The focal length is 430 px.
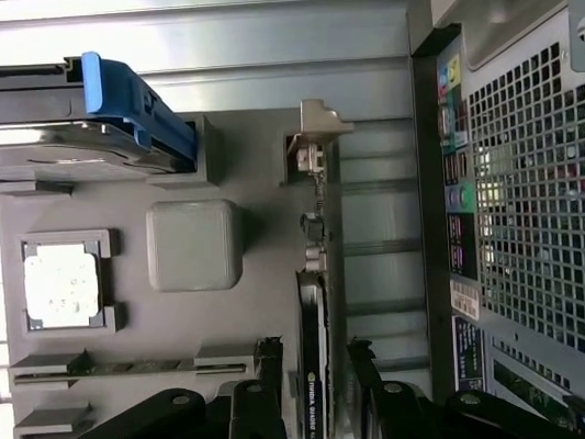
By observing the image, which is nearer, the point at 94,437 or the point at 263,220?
the point at 94,437

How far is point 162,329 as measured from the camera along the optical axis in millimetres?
273

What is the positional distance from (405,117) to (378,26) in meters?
0.061

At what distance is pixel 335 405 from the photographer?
0.210 metres

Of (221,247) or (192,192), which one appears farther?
(192,192)

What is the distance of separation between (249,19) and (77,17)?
0.365 ft

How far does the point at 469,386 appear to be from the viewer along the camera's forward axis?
0.880ft

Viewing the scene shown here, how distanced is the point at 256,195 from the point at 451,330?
0.149 meters

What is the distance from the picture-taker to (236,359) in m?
0.253

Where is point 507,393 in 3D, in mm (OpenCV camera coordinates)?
(113, 92, 224)

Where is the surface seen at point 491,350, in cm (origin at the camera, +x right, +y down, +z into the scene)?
(12.1, 8.0, 26.1)

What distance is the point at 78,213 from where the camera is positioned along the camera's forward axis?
270 mm

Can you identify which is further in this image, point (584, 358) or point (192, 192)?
point (192, 192)

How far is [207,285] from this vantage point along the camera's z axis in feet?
0.446

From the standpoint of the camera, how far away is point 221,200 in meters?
0.138

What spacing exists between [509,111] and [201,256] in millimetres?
147

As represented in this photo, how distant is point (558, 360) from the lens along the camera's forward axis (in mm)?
165

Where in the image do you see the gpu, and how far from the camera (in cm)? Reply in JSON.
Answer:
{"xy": [317, 311], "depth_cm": 20.1}
